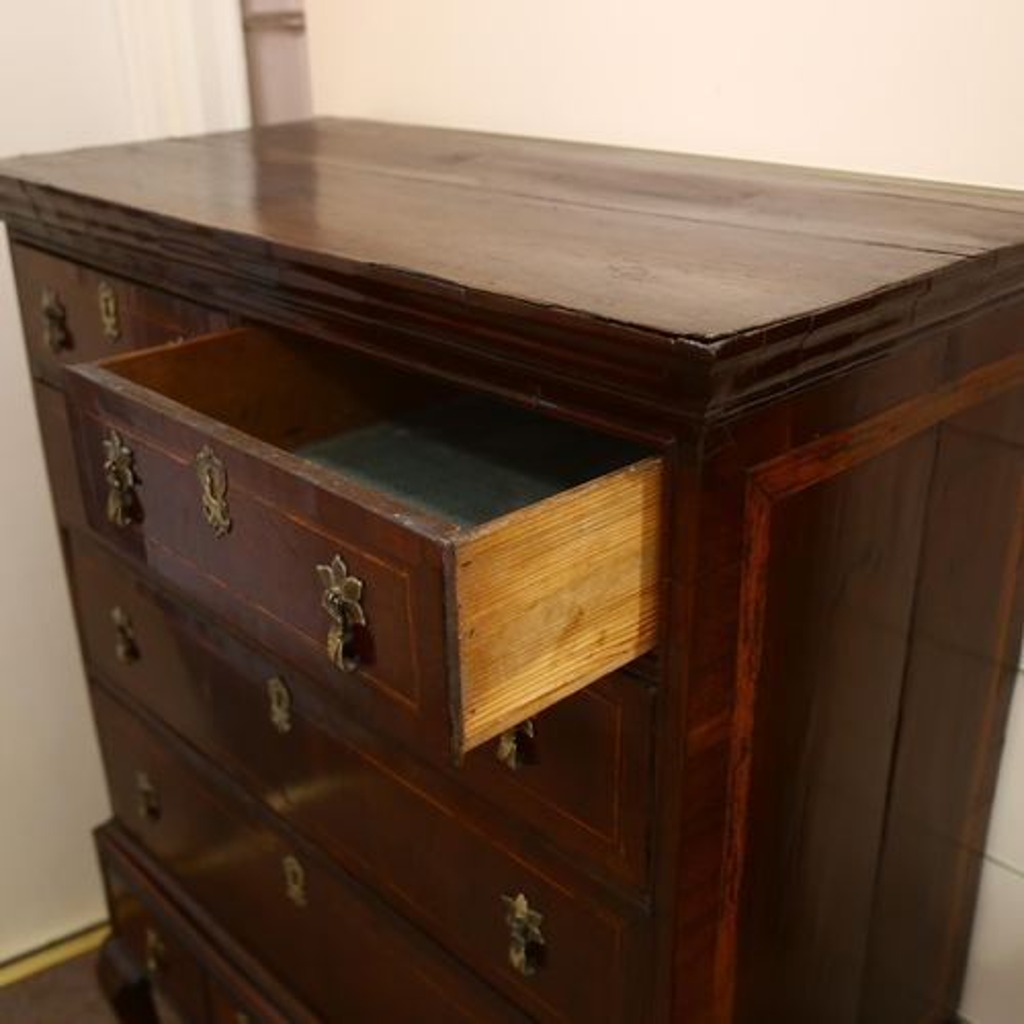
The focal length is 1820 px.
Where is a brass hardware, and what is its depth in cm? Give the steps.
Position in the image: (340, 611)
Edge pixels: (336, 556), (347, 670)
Size in pixels = √((347 - 336)² + (670 - 556)²) = 115 px
Real size ≈ 8.1 cm
Depth = focal length · real size / size in pixels = 1820 · 8.1 / 115 = 128.2 cm
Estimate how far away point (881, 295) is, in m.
1.239
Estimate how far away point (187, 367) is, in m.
1.533
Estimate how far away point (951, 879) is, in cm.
172.1
